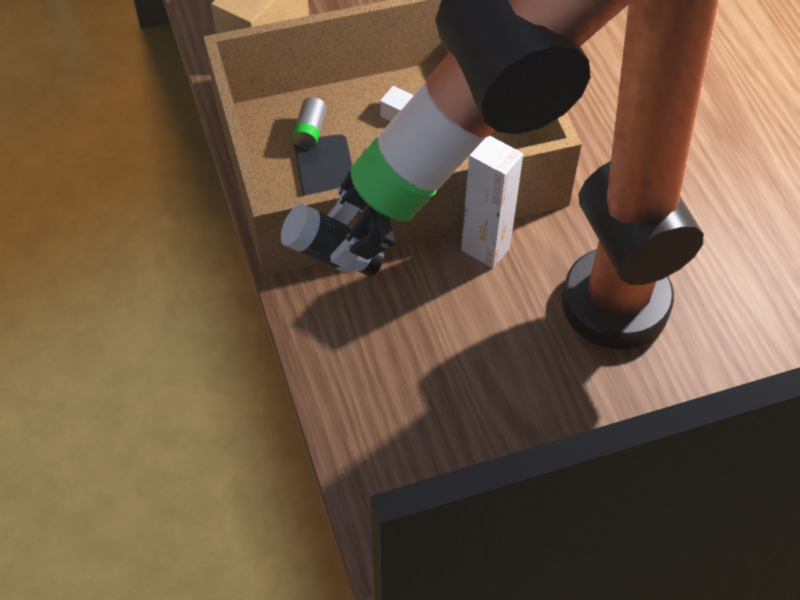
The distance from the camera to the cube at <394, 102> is 1.58 metres.
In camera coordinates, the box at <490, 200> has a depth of 1.38 metres.
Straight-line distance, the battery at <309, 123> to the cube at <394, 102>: 0.12 metres.
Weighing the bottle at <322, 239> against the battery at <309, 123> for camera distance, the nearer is the bottle.
